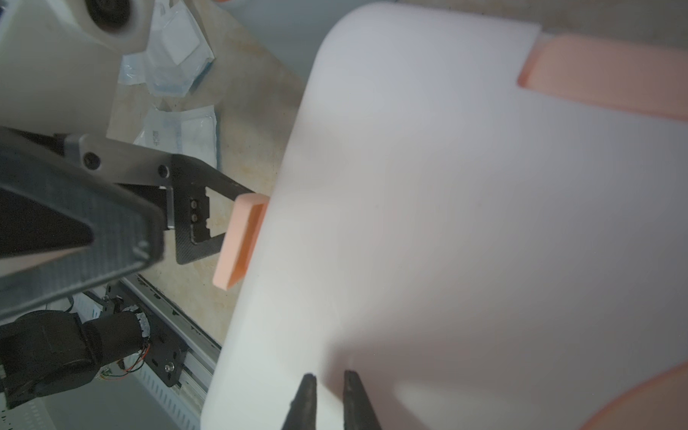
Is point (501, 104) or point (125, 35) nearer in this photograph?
point (501, 104)

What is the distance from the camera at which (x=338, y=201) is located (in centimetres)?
9.4

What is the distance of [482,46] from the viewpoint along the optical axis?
0.268 ft

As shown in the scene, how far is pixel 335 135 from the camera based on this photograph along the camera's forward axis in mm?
95

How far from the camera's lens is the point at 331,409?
9.3 cm

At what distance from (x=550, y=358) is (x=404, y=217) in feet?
0.180

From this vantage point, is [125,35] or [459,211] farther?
[125,35]

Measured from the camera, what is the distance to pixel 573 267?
72mm

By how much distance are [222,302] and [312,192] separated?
0.971 ft

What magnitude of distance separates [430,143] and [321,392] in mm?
92

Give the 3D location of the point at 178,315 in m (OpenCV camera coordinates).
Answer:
(-0.245, 0.139, 0.359)

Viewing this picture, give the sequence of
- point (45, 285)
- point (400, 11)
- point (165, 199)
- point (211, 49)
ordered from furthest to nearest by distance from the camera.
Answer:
point (211, 49), point (165, 199), point (400, 11), point (45, 285)

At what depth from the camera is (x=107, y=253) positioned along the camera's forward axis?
2.53 inches

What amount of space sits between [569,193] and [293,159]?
0.087m

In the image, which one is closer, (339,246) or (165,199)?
(339,246)

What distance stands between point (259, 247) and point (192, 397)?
37.7 cm

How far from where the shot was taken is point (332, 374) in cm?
9.4

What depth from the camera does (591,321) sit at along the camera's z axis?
7.1 centimetres

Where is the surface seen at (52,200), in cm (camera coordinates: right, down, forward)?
(-7.5, -0.4, 6.2)

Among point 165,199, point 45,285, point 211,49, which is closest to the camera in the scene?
point 45,285

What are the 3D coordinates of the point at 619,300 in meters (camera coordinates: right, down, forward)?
(0.072, 0.021, 0.069)

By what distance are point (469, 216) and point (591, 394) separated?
0.177ft

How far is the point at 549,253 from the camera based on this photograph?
7.4 centimetres
